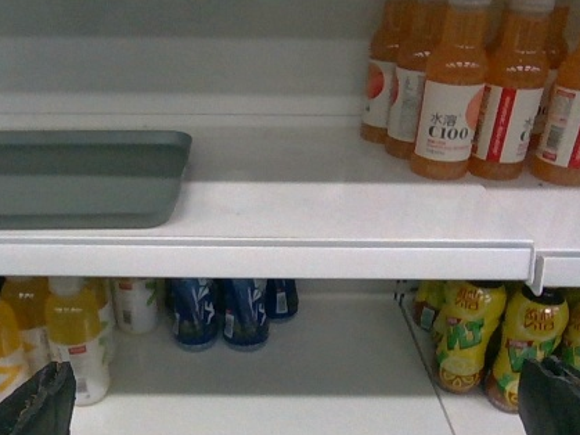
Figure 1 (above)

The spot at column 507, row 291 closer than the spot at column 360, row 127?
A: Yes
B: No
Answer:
A
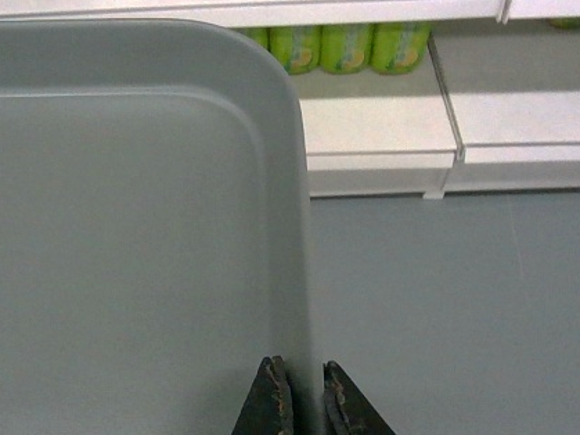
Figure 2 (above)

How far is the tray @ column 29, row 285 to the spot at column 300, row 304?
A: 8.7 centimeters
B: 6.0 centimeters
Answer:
B
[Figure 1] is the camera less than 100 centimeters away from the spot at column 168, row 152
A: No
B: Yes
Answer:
B
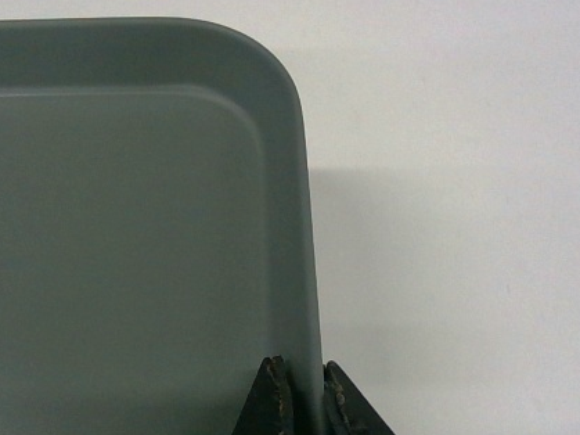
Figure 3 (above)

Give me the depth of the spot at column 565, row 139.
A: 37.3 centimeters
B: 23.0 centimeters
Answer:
B
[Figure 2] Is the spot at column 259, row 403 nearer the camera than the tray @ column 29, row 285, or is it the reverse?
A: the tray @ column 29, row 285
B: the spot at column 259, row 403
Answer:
B
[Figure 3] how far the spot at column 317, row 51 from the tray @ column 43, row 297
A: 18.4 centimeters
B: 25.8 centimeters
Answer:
A
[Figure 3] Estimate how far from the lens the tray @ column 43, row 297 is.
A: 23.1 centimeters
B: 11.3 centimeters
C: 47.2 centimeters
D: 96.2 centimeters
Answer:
B
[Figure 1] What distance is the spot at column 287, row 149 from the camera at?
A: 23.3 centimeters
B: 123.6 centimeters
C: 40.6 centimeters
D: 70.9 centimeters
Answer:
D
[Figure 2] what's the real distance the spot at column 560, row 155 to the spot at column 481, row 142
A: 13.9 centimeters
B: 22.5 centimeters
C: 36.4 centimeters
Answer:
A
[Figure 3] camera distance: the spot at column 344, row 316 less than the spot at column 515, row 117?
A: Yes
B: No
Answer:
A
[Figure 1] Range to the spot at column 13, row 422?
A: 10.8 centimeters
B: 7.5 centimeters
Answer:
B
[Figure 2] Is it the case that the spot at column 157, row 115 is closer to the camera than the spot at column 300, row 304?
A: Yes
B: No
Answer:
B
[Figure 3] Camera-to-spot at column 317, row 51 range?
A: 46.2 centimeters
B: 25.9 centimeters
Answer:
B
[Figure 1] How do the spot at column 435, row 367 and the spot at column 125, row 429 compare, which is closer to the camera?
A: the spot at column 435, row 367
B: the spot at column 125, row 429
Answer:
B
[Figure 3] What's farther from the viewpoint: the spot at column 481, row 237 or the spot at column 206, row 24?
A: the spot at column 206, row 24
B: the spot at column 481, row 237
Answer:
B
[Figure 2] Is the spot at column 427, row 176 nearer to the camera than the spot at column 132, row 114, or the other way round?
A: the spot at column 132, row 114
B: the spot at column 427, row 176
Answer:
A
